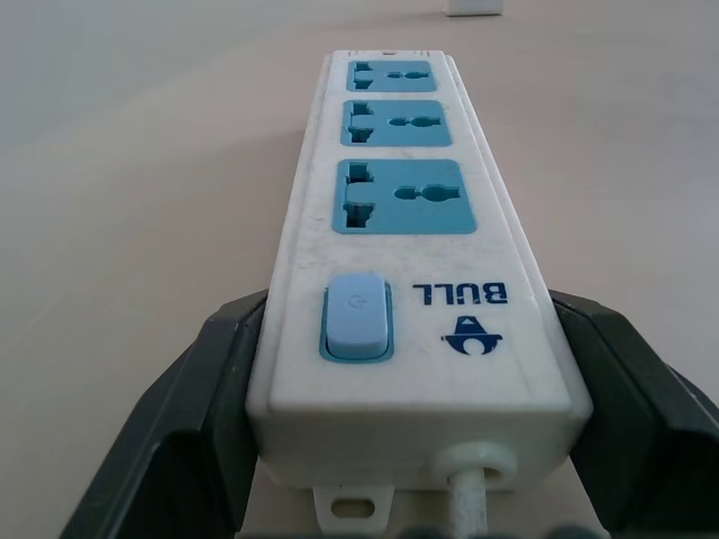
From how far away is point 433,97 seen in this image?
0.489ft

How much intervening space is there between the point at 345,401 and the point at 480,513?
0.029 metres

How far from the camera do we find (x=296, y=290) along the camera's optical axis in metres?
0.082

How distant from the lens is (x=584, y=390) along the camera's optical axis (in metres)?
0.069

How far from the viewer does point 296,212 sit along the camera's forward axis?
0.104 metres

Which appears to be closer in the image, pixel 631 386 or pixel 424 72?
pixel 631 386

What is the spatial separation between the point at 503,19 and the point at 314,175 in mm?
313

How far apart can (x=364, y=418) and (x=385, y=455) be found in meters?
0.012

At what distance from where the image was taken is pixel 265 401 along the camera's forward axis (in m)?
0.068

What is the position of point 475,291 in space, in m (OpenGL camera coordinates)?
(0.022, -0.004, -0.082)

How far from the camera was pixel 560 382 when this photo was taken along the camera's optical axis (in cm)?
6.9

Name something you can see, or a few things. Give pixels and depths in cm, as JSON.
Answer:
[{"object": "power strip", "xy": [410, 282], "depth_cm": 8.4}]

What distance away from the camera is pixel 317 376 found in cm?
6.9

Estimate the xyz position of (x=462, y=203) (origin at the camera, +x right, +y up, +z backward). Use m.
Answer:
(0.024, 0.016, -0.102)

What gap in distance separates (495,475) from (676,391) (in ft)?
0.105

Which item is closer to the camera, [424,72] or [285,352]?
[285,352]

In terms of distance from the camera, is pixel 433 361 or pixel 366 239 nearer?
pixel 433 361

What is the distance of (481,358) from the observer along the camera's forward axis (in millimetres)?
72
